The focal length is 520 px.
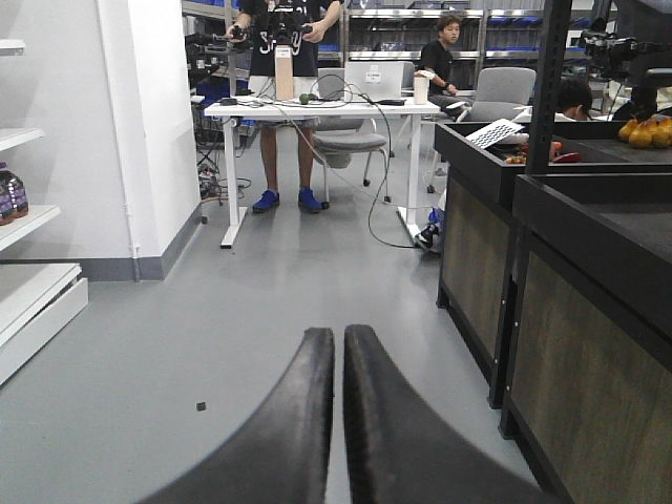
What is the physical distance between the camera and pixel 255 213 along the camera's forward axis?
339.2cm

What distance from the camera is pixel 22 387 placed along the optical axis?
1.674 meters

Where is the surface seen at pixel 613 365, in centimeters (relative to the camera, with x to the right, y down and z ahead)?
(49.5, 23.1, 92.5)

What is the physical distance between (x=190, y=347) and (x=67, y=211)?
94.6 cm

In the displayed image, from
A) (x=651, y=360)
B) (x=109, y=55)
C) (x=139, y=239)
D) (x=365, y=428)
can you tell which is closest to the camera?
(x=365, y=428)

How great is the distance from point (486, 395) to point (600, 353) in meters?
0.732

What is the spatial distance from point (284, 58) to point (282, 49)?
4.6cm

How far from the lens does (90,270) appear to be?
2432 millimetres

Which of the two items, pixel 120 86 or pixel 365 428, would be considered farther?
pixel 120 86

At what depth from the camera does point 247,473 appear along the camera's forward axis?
0.064m

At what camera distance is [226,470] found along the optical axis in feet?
0.212

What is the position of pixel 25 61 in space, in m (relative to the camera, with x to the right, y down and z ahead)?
(-1.241, -0.704, 2.113)

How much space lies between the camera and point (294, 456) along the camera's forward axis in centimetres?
6.8

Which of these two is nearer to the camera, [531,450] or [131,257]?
[531,450]

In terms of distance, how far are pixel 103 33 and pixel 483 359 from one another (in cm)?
189.8

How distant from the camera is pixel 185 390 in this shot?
1662 mm

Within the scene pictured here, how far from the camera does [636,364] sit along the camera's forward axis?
856mm

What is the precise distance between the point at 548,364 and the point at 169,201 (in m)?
1.968

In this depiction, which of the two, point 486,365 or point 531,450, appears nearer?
point 531,450

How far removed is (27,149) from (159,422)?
1.406 metres

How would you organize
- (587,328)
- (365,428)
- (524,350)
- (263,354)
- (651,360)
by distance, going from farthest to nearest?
(263,354) → (524,350) → (587,328) → (651,360) → (365,428)

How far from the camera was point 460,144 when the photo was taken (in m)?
1.700

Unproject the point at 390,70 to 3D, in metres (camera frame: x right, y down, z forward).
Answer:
(0.310, -0.907, 2.861)
